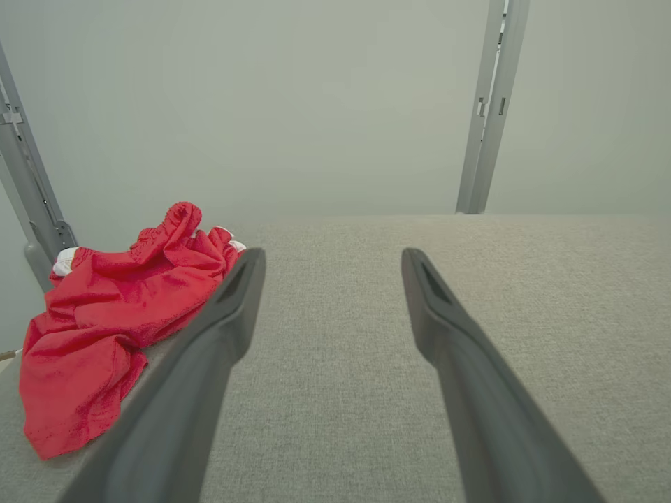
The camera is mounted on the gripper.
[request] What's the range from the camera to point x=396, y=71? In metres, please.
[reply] 0.682 metres
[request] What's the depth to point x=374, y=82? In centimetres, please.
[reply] 69.0 centimetres
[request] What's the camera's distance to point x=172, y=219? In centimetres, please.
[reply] 36.1 centimetres
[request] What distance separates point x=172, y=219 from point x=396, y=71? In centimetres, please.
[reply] 55.0 centimetres
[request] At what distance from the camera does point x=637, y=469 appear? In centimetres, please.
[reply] 20.5 centimetres
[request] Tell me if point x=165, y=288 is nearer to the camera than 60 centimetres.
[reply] yes
